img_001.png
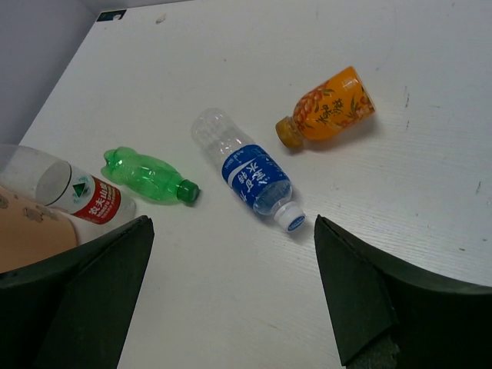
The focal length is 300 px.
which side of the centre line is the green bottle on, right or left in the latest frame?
Left
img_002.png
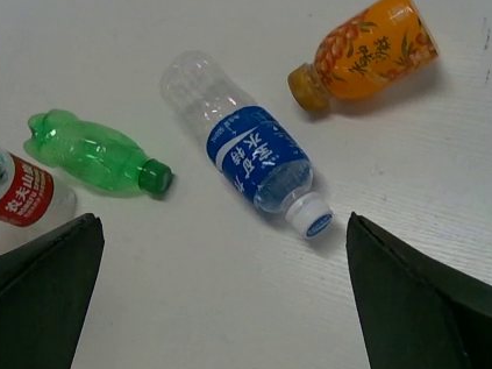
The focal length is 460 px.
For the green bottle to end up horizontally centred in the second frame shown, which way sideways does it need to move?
Right
